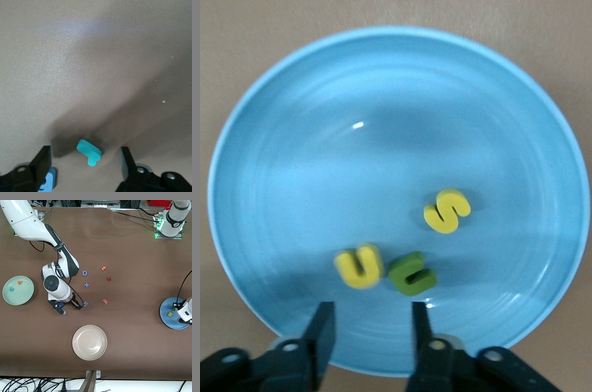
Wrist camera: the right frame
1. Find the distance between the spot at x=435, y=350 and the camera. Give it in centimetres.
11.2
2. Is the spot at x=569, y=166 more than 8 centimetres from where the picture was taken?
yes
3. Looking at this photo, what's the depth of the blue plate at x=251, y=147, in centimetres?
16.2
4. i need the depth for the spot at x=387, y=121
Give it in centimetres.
16.5
